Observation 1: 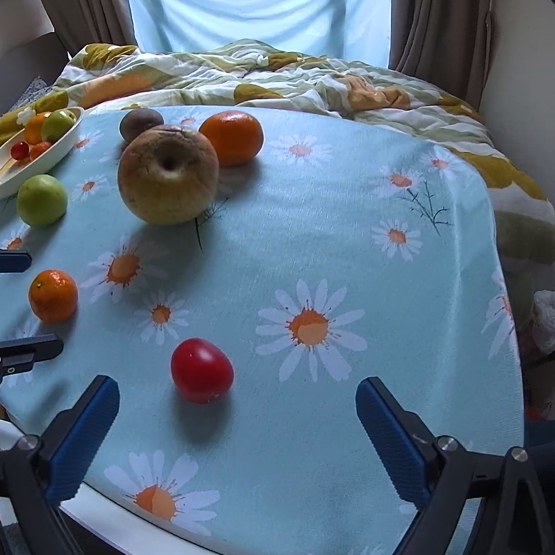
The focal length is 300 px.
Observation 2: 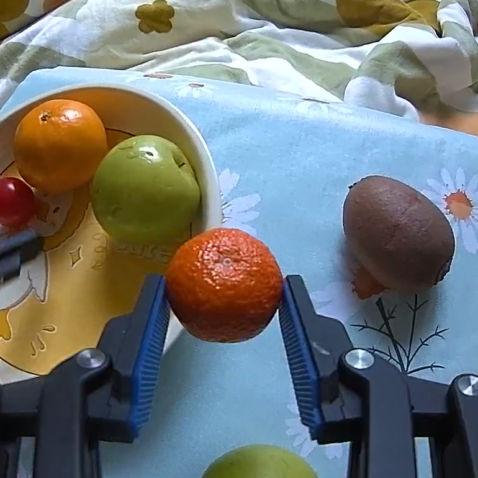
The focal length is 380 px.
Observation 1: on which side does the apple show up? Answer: Left
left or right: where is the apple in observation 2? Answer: Left
